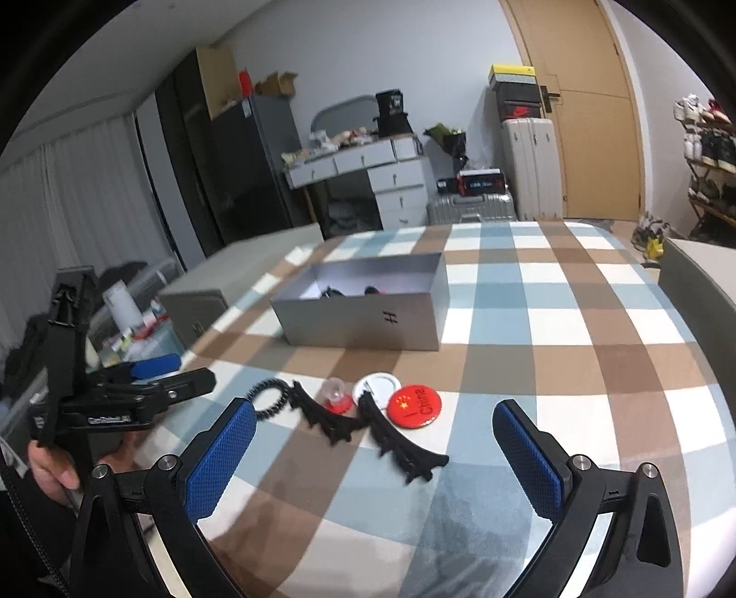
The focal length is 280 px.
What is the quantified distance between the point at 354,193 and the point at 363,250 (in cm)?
179.7

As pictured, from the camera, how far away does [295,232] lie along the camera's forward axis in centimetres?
71.9

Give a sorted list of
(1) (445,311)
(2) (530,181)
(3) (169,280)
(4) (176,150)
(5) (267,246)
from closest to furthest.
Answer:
(1) (445,311), (5) (267,246), (2) (530,181), (3) (169,280), (4) (176,150)

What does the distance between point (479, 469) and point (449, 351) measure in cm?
12.6

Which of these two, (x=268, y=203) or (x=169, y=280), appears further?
(x=268, y=203)

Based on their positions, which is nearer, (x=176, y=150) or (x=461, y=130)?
(x=461, y=130)

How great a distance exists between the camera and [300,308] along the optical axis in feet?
0.969

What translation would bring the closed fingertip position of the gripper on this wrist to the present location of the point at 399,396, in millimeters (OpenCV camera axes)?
(18, 26, 92)

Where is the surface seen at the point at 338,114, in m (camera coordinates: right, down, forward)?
(-0.287, -1.566, 1.753)

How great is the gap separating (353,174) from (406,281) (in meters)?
2.040

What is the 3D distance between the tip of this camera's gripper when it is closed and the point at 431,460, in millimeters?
73

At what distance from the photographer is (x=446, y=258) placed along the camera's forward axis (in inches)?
17.65

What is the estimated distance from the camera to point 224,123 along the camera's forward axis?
1597 mm

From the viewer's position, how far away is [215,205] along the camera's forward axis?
2.157m

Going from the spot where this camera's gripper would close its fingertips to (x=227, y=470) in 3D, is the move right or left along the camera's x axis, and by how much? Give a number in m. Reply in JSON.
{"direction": "left", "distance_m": 0.051}

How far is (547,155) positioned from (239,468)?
175.9 cm

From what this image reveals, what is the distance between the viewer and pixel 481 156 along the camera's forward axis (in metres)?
1.438

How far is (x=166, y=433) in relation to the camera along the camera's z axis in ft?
0.790

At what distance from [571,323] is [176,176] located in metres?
3.221

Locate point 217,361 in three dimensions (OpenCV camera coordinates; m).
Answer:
(-0.222, 0.059, 0.349)

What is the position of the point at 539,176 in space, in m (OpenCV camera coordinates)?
(0.910, -0.792, 1.246)

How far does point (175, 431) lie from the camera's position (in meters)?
0.243

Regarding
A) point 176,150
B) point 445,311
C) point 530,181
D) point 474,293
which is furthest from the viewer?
point 176,150

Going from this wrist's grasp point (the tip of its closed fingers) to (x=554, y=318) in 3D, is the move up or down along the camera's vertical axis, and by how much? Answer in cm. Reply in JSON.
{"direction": "up", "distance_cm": 3.7}

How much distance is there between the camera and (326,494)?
167mm

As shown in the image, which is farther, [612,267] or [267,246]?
[267,246]

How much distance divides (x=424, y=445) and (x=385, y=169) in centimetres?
171.3
